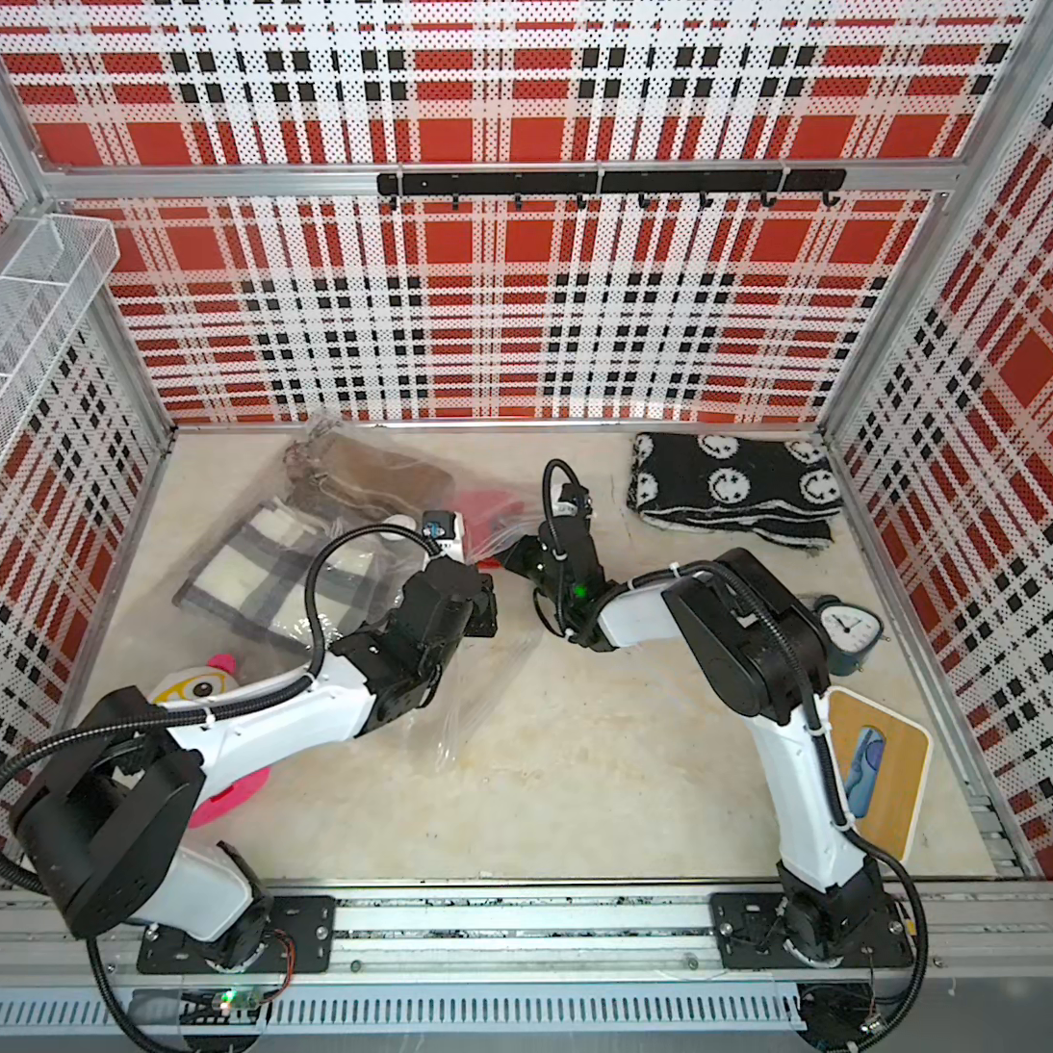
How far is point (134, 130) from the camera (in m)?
0.87
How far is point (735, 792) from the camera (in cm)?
84.7
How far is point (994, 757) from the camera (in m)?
0.90
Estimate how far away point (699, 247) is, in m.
1.02
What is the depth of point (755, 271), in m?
1.05
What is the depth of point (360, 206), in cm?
96.2
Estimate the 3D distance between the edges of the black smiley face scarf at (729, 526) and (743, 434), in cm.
16.5
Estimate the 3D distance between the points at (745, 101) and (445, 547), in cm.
65.3
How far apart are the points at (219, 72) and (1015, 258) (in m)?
0.98
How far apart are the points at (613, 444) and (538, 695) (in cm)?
47.8
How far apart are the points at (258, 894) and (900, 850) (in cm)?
66.0
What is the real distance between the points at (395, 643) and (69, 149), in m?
0.76
